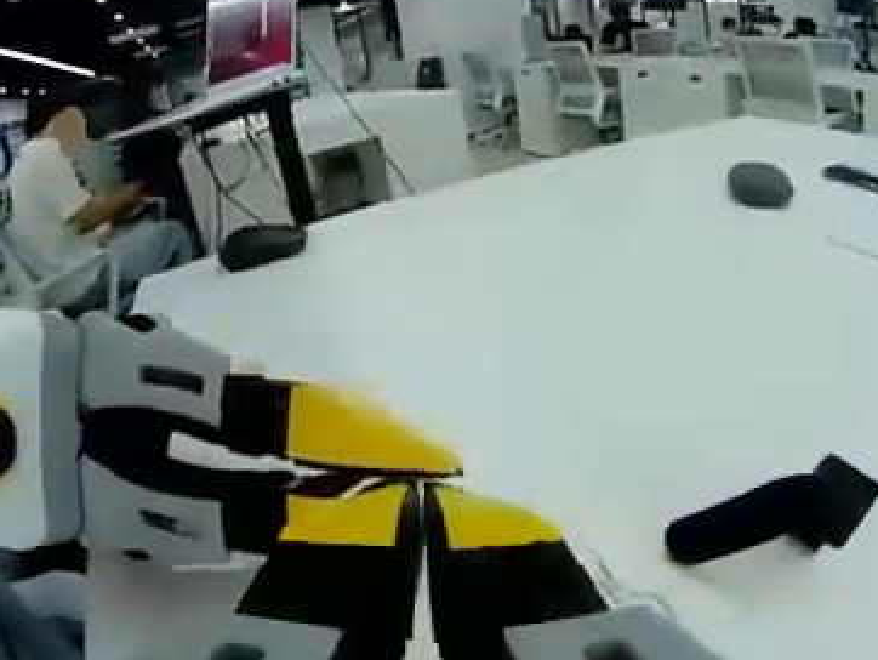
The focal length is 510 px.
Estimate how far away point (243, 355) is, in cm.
34.5
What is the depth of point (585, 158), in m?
0.726
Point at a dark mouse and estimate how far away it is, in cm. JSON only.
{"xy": [248, 248], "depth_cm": 51.1}
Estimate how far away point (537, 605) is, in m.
0.069
